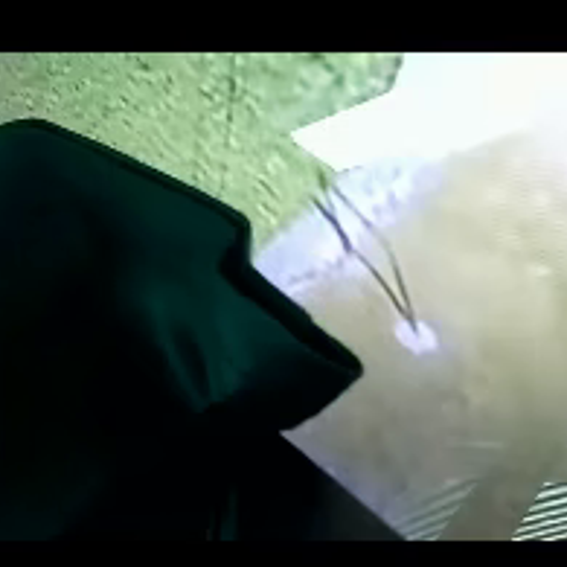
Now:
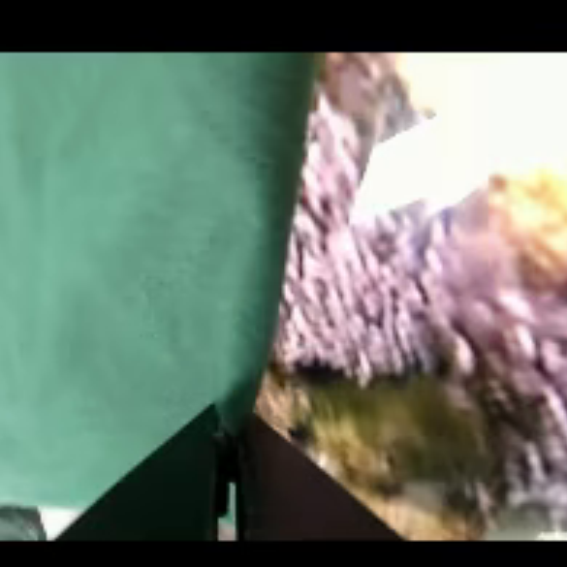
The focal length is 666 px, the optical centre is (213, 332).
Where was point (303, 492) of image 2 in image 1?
on the gripper
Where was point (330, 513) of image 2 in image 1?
on the gripper
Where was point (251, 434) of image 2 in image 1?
on the gripper
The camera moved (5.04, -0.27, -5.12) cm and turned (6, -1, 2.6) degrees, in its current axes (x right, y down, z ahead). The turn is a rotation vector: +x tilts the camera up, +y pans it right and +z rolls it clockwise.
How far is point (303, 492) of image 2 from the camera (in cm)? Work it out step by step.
Match in image 1: it moves with the camera, so can't triangulate
Depth by eye ≈ 13.9 cm
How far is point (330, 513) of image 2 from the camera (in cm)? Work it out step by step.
Match in image 1: it moves with the camera, so can't triangulate
Depth by eye ≈ 13.1 cm
